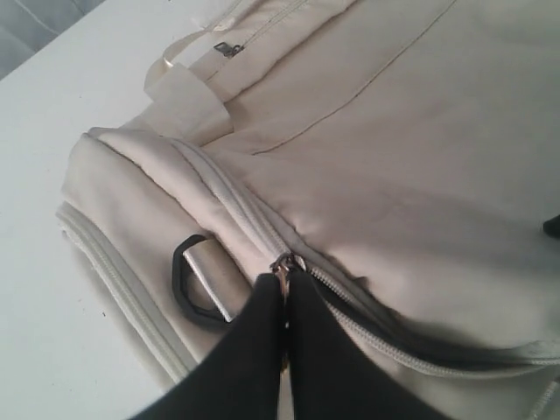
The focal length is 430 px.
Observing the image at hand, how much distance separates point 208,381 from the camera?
6.9cm

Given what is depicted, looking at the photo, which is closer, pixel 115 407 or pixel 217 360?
pixel 217 360

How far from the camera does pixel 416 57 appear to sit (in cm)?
29.3

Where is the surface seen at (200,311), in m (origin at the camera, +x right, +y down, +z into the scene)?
(-0.037, 0.058, 0.207)

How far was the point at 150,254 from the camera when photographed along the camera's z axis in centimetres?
21.6

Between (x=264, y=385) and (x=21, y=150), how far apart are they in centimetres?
43.5

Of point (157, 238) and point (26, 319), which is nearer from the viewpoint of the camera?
point (157, 238)

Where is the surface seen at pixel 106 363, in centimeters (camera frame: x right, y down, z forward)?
(-13.4, 13.5, 34.0)

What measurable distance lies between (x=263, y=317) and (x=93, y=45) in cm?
44.8

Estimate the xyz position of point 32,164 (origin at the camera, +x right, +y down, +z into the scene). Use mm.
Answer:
(-233, -24, 413)

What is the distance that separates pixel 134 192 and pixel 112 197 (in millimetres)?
12

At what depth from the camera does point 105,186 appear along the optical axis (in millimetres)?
226

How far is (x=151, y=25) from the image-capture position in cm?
45.6

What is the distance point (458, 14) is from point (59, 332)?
1.270 feet

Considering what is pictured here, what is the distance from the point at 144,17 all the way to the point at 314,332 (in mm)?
457

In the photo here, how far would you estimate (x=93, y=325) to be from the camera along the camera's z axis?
1.154 feet

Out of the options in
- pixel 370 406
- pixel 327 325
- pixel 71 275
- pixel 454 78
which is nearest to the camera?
pixel 370 406

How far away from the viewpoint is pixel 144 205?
22.0 centimetres

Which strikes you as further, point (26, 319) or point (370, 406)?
point (26, 319)

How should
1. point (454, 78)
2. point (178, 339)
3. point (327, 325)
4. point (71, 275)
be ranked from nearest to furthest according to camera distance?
point (327, 325), point (178, 339), point (454, 78), point (71, 275)

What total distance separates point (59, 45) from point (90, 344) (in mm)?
308

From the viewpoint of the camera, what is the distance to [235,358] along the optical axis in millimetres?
76

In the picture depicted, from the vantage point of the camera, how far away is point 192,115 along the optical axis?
0.278 metres
